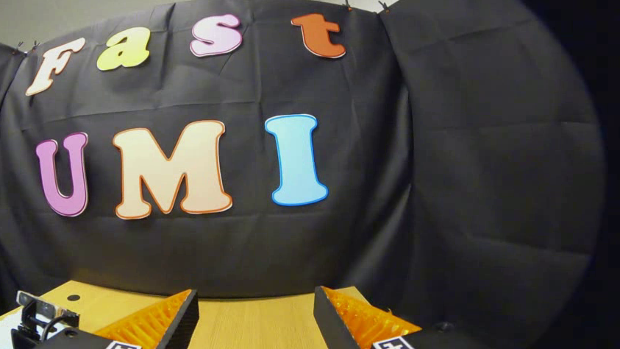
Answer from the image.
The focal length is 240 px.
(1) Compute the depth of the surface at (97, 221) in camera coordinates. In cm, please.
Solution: 48.8
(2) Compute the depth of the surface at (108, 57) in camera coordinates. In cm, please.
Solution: 52.4
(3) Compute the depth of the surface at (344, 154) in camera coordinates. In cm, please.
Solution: 75.9
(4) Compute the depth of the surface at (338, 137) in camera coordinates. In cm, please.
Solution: 76.5
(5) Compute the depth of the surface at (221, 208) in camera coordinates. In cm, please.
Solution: 62.8
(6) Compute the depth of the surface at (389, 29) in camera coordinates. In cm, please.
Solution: 89.4
